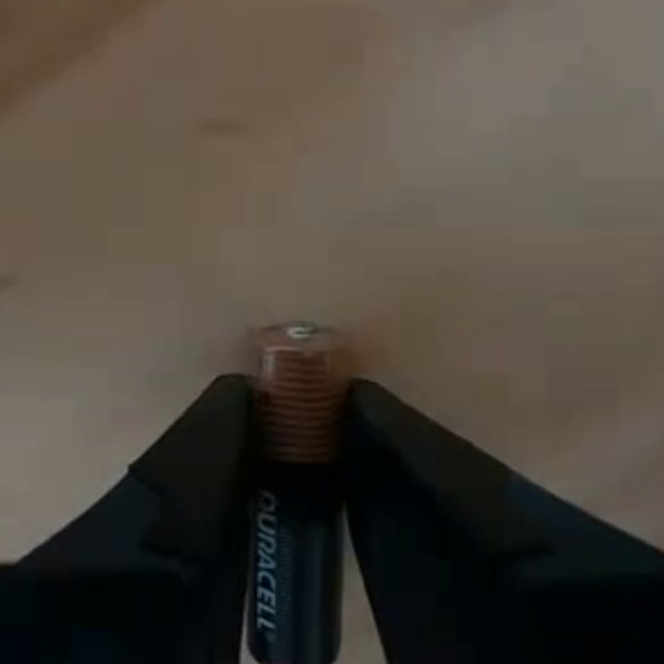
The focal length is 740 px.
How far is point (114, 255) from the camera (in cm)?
11.0
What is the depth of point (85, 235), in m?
0.110
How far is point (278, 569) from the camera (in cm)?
9.8
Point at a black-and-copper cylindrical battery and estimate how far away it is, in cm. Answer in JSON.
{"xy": [296, 549], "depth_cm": 9.7}
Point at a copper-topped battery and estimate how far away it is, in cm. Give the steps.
Location: (301, 383)
Edges: (302, 324), (302, 462)
Apparent size = 462 − 324 = 138 px
Real size ≈ 1.9 cm
Distance = focal length × real size ÷ apparent size = 740 × 1.9 ÷ 138 = 10.2 cm
